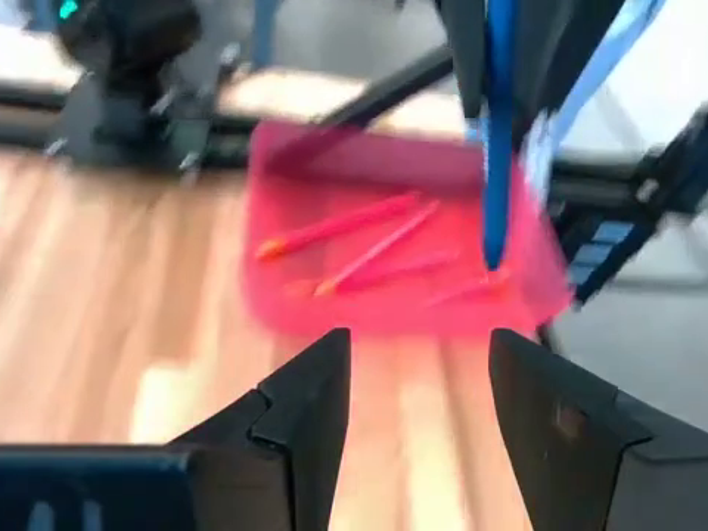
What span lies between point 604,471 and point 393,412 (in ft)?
0.99

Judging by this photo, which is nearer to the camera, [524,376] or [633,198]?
[524,376]

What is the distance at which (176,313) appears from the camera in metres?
0.37

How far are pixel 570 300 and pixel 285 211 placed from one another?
0.26 metres

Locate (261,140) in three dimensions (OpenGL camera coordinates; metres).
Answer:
(-0.083, 0.113, -0.441)

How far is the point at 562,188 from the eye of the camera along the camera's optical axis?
53.0cm

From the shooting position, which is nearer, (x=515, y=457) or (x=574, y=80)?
(x=515, y=457)

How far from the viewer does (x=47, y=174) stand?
1.427 feet

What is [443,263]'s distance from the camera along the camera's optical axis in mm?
447

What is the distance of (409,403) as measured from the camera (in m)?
0.36

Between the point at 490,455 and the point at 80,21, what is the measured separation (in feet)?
1.43

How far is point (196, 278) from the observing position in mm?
395

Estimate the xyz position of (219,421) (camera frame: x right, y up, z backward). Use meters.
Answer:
(-0.018, -0.021, -0.065)

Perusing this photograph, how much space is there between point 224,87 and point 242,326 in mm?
308

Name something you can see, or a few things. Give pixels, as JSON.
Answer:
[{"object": "blue pen", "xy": [496, 140]}]

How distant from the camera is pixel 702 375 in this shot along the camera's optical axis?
145.8cm

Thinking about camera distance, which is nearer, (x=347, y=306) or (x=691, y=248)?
(x=347, y=306)

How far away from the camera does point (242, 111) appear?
488 millimetres
